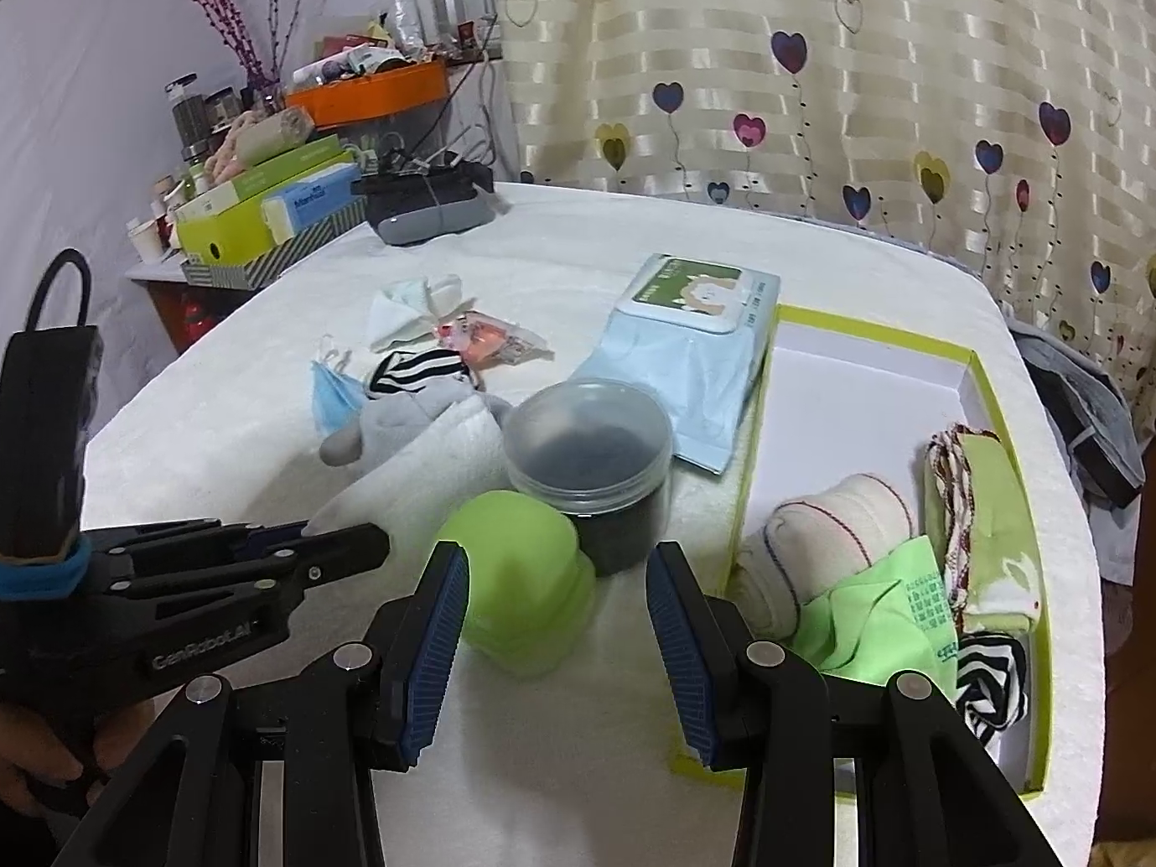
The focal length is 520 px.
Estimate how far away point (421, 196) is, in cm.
51.8
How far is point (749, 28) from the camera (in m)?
0.51
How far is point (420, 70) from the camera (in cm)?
71.6
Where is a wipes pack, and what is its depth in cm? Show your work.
Position in the image: (688, 331)
Edge pixels: (606, 327), (754, 377)
Size in the image = √((754 − 606)² + (377 − 327)²) = 156 px
True size ≈ 7.6 cm
Depth = focal length × true size ÷ size in the image = 520 × 7.6 ÷ 156 = 25.3 cm
